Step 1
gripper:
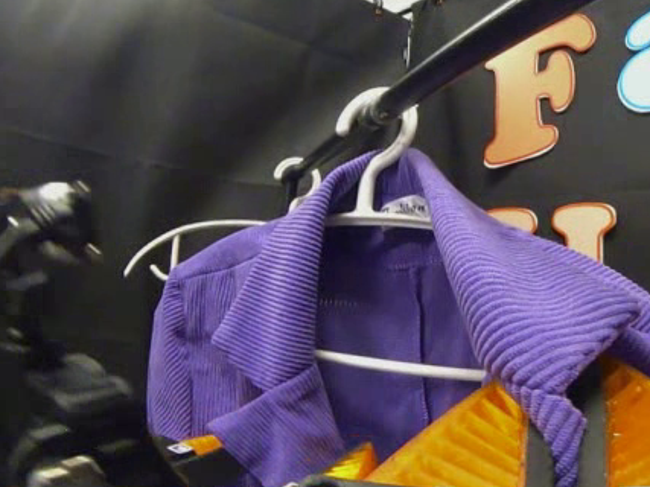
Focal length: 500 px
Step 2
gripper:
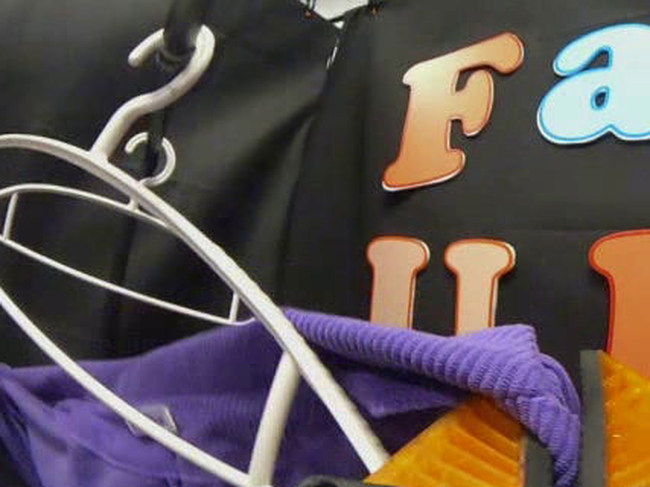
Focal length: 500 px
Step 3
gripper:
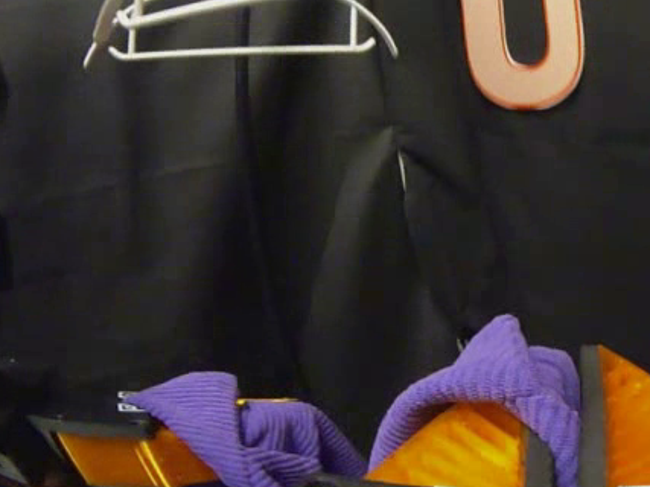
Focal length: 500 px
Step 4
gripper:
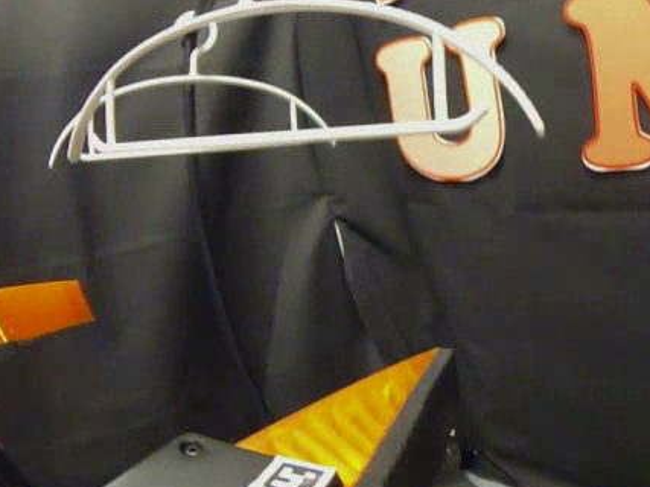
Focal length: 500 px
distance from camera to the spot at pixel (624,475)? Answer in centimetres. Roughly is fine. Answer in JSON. {"result_cm": 80}
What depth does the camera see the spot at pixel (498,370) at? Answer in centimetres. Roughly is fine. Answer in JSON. {"result_cm": 97}
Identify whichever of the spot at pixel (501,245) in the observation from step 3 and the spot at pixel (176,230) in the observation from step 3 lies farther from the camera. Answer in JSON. {"result": "spot at pixel (176,230) in the observation from step 3"}
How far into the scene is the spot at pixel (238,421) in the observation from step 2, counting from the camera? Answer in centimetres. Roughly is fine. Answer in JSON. {"result_cm": 21}
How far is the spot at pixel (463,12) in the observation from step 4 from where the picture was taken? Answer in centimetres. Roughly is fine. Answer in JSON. {"result_cm": 78}
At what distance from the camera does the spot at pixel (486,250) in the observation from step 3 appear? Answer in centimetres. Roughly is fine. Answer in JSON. {"result_cm": 99}
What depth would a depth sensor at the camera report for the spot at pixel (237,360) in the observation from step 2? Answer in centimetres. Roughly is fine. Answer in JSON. {"result_cm": 21}
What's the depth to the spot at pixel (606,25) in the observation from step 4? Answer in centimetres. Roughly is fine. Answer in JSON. {"result_cm": 56}
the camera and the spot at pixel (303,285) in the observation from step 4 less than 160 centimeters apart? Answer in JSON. {"result": true}
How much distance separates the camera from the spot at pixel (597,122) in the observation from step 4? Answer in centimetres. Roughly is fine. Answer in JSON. {"result_cm": 63}
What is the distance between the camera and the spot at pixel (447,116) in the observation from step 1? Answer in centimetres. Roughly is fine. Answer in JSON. {"result_cm": 114}
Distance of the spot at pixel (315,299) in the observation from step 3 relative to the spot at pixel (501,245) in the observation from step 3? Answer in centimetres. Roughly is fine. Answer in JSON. {"result_cm": 44}
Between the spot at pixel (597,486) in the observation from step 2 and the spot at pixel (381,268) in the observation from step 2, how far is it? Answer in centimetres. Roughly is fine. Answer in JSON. {"result_cm": 84}
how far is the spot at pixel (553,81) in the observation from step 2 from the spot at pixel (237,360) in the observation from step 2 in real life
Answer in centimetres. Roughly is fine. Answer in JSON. {"result_cm": 72}
